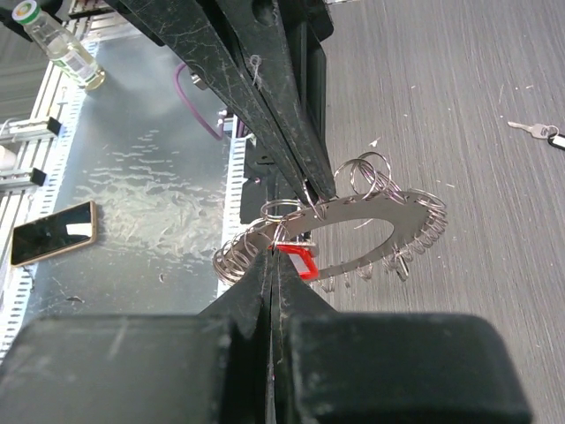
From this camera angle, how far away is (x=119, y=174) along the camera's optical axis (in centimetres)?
62.4

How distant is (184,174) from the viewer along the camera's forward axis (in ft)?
1.947

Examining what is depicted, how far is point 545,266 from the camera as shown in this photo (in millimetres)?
431

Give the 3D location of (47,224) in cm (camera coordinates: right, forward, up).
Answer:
(-40.9, 61.0, -1.5)

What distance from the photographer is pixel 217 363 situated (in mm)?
38

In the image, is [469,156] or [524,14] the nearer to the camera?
[469,156]

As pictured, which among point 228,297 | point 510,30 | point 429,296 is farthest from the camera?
point 510,30

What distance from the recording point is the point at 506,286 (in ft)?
1.417

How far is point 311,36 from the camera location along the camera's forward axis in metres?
0.161

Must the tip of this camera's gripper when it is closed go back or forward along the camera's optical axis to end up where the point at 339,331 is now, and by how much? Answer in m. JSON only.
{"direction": "back", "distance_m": 0.116}

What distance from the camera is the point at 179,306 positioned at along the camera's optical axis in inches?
20.11

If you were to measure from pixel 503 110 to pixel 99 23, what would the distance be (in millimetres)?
854

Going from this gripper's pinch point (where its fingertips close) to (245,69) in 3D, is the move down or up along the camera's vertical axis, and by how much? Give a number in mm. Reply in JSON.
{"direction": "up", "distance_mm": 72}

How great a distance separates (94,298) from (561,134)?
73.3 cm

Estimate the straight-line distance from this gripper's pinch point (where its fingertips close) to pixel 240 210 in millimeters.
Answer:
401

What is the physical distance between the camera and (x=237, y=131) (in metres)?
0.603

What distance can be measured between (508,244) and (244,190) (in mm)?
377

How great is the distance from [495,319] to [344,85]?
41.9 centimetres

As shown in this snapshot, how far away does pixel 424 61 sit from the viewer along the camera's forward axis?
57.7 cm

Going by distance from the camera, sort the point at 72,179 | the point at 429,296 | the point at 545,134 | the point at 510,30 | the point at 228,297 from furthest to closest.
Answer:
the point at 72,179 > the point at 510,30 > the point at 545,134 > the point at 429,296 > the point at 228,297

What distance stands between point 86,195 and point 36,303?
0.643ft

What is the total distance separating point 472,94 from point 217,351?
622 millimetres

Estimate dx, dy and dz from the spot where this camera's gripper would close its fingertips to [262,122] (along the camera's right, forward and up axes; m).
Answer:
(-0.004, -0.012, 0.055)

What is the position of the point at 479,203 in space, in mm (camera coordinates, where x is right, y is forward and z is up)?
(279, 475, 17)

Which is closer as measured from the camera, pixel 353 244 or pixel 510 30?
pixel 353 244

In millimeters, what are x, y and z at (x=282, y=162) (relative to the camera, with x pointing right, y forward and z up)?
(2, 147, 23)
